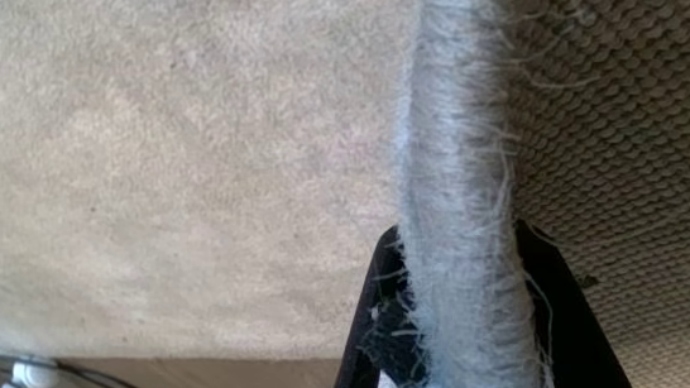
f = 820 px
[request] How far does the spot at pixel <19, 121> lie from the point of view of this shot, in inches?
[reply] About 21.2 inches
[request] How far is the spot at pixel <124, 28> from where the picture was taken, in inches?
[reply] About 16.4 inches
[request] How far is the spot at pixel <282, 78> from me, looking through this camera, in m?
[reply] About 0.402 meters
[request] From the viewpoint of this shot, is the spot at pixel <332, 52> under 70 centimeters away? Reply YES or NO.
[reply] YES
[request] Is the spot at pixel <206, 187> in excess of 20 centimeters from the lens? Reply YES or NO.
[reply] YES
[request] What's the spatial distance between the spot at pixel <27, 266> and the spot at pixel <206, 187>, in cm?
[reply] About 32.8 centimeters
